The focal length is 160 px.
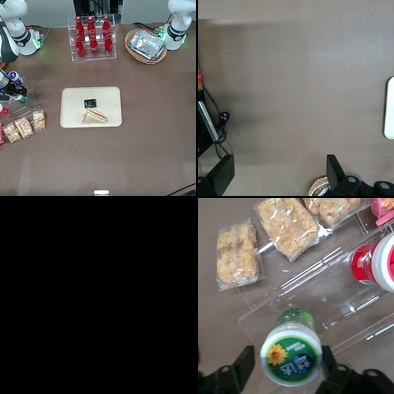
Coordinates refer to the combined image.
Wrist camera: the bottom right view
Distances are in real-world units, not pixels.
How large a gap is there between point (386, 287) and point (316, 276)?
0.167 meters

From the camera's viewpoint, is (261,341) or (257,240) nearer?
(257,240)

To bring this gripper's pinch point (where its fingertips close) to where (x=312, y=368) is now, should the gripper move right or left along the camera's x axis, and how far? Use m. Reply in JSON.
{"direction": "right", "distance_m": 0.021}

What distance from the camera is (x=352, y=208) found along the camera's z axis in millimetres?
220

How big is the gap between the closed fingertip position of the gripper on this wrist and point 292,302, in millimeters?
150

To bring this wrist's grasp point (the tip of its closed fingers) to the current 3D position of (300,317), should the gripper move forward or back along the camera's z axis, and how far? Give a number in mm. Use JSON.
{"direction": "forward", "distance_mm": 31}

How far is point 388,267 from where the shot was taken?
0.120 m

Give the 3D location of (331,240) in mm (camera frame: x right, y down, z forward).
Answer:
(62, -97, 277)

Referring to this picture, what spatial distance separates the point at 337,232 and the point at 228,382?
0.269 metres

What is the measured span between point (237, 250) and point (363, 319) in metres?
0.253

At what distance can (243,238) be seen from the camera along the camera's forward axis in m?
0.254

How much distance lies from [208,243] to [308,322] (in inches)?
9.65

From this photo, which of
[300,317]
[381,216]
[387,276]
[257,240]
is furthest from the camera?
[257,240]

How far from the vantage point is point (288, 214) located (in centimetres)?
24.2

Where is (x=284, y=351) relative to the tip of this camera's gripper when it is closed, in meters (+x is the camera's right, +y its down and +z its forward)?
(-0.003, -0.006, -0.019)

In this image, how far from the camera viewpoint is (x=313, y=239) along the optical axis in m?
0.234

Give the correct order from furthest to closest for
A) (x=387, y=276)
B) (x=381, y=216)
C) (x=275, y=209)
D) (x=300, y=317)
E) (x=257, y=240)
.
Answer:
(x=257, y=240) → (x=275, y=209) → (x=381, y=216) → (x=300, y=317) → (x=387, y=276)

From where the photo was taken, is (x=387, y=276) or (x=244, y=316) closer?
(x=387, y=276)

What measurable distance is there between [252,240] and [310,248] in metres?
0.100

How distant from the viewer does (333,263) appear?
0.927ft

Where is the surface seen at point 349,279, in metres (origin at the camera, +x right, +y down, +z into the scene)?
(0.099, -0.030, 0.287)

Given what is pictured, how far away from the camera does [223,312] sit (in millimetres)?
312

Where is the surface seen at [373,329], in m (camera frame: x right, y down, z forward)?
(0.147, 0.063, 0.294)

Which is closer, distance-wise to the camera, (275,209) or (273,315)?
(275,209)

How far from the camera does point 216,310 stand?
31.2 centimetres

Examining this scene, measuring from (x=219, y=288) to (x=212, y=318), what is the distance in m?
0.063

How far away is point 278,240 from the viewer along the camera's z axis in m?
0.250
